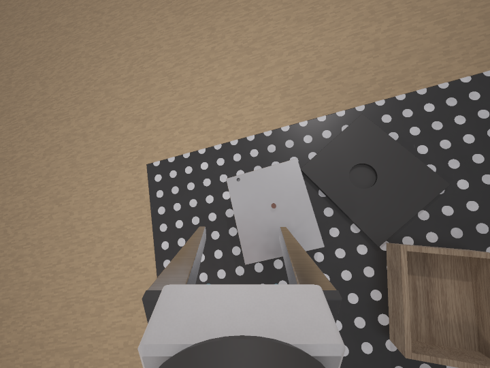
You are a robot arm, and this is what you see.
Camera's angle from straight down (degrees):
16
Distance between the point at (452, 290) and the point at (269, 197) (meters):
0.345
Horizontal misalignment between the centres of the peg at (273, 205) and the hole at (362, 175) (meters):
0.182
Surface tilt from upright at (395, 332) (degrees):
0
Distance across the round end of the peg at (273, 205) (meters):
0.009
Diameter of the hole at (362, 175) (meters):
0.051
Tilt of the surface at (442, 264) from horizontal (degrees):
0
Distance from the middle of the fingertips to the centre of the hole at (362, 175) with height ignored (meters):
0.211
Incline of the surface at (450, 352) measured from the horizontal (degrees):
90
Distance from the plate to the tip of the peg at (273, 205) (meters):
0.008
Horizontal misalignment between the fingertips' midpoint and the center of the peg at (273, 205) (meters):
0.043
